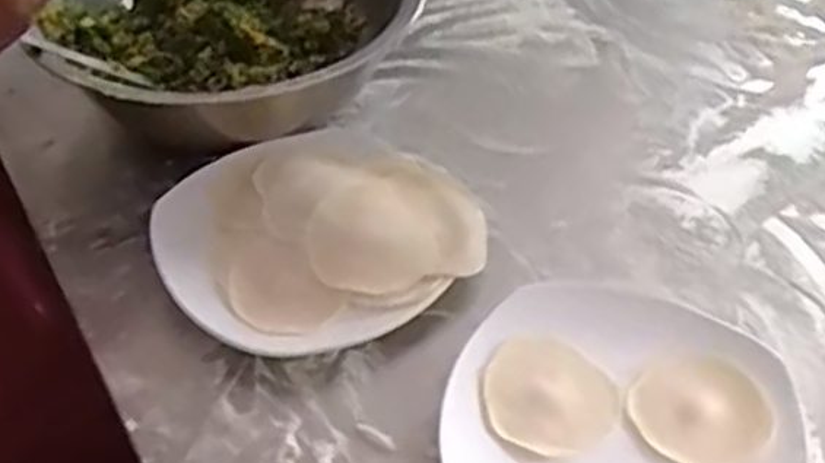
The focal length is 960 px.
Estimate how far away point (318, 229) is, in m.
0.575
